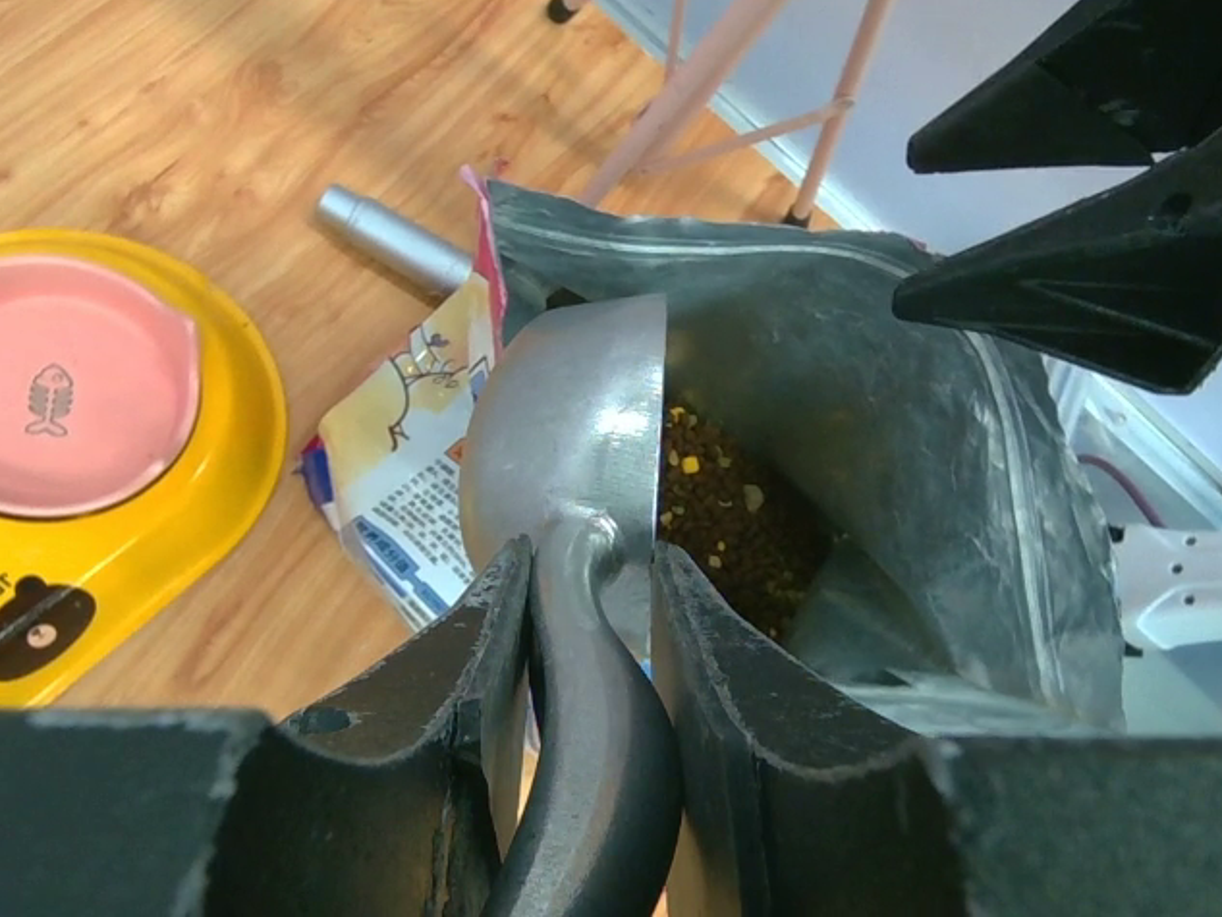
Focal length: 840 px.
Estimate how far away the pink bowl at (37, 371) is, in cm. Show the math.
Physical span ≈ 12.8 cm
Edges: (38, 255), (38, 516)
Span in the image = 516 - 255 = 261 px
Depth = focal length * physical span / span in the image = 840 * 12.8 / 261 = 41.2 cm
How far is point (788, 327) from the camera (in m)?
0.308
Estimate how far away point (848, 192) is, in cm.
70.6
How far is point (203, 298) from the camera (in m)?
0.467
